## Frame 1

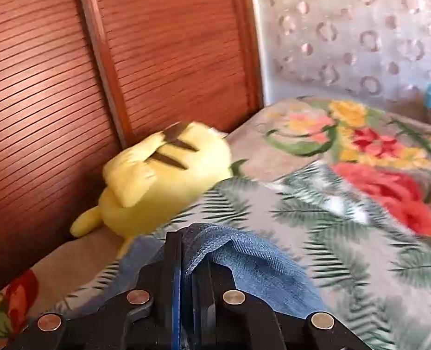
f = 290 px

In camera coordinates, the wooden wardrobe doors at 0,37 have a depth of 18.2 inches.
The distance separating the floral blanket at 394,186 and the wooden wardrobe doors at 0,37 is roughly 47.1 inches.
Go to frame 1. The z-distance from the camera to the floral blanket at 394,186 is 33.3 inches.
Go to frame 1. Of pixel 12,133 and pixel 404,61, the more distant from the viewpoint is pixel 404,61.
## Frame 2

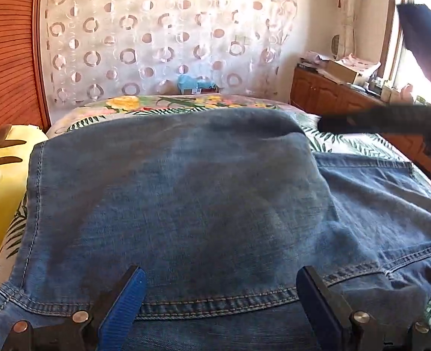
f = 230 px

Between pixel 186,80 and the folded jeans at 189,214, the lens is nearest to the folded jeans at 189,214.
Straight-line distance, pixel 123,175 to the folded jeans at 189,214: 2.5 inches.
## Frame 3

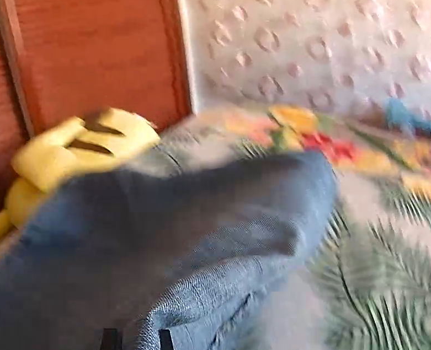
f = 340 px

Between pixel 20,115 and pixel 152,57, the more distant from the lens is pixel 152,57.
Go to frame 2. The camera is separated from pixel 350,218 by 7.9 inches.
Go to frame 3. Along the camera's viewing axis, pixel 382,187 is 15.3 inches out.
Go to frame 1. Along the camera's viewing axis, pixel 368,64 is 66.4 inches out.
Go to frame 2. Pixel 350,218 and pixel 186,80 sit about 76.8 inches from each other.
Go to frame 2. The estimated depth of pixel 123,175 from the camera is 6.9 inches.
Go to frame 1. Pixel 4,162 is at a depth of 22.1 inches.
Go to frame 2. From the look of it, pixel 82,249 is 5.2 inches from the camera.
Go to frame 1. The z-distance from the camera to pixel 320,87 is 79.6 inches.
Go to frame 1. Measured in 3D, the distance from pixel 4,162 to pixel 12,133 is 2.9 inches.
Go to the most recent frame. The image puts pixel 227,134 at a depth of 47.8 inches.
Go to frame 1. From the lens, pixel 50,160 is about 26.1 inches away.
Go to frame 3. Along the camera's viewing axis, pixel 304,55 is 77.2 inches out.
